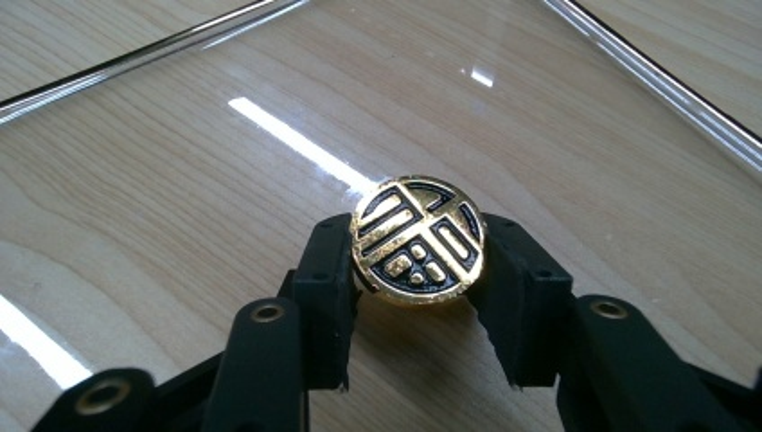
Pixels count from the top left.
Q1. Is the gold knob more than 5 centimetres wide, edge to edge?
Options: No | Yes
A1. No

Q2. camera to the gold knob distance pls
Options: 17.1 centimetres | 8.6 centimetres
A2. 8.6 centimetres

